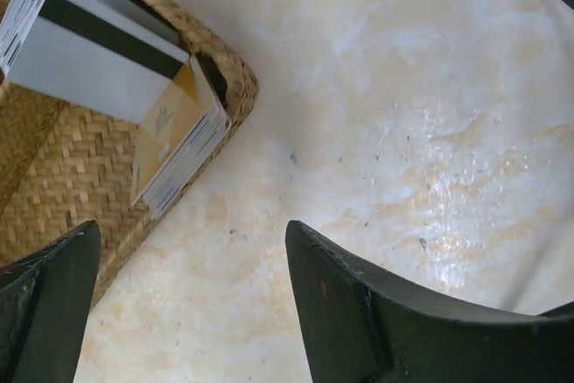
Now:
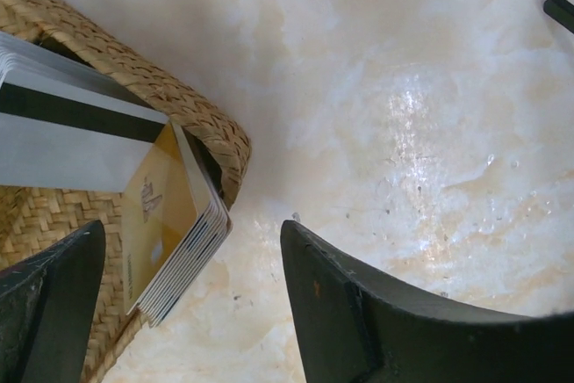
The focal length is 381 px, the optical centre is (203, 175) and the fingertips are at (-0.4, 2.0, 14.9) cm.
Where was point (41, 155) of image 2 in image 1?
[74, 68]
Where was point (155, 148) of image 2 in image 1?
[173, 84]
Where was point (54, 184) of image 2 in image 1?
[81, 100]
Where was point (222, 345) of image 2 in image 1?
[215, 277]
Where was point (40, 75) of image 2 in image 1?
out of view
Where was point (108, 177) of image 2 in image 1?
[129, 103]
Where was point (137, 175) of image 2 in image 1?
[153, 108]
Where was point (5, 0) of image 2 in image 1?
out of view
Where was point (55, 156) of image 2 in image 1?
[85, 73]
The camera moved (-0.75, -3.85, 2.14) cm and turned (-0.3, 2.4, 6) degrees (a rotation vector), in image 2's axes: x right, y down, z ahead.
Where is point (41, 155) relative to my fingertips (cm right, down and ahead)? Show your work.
Match in image 1: (74, 68)
Lens distortion: small
Corrected for the turn = (74, 68) rotated by (0.3, -2.4, -6) degrees = (45, 79)
Parallax in y = 79 − 155 = -76 px
Pixels from centre = 79 − 175 = -96 px
Depth = (focal length × move down − pixels from centre × move ahead) ÷ parallax = (381 × (-3.85) − (-96) × 2.14) ÷ (-76) = (-1466.85 − (-205.44)) ÷ (-76) = -1261.41 ÷ (-76) = 16.6 cm
Right of the camera = (x − centre x) × depth ÷ focal length = (41 − 203) × 16.6 ÷ 381 = -7.1 cm
Down from the camera = (y − centre y) × depth ÷ focal length = (155 − 175) × 16.6 ÷ 381 = -0.9 cm
From the fingertips = (right, down, depth) − fingertips = (-7.1, -0.9, 16.6) − (-0.4, 2.0, 14.9) = (-6.7, -2.9, 1.7) cm
Would the fingertips close on that exact spot? no
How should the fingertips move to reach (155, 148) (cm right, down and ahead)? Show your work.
Match in image 1: (173, 84)
Lens distortion: small
Corrected for the turn = (173, 84) rotated by (0.3, -2.4, -6) degrees = (147, 86)
Parallax in y = 86 − 148 = -62 px
Pixels from centre = 86 − 175 = -89 px
Depth = (focal length × move down − pixels from centre × move ahead) ÷ parallax = (381 × (-3.85) − (-89) × 2.14) ÷ (-62) = (-1466.85 − (-190.46)) ÷ (-62) = -1276.39 ÷ (-62) = 20.6 cm
Right of the camera = (x − centre x) × depth ÷ focal length = (155 − 203) × 20.6 ÷ 381 = -2.6 cm
Down from the camera = (y − centre y) × depth ÷ focal length = (148 − 175) × 20.6 ÷ 381 = -1.5 cm
From the fingertips = (right, down, depth) − fingertips = (-2.6, -1.5, 20.6) − (-0.4, 2.0, 14.9) = (-2.2, -3.5, 5.7) cm
Would the fingertips close on that exact spot? no
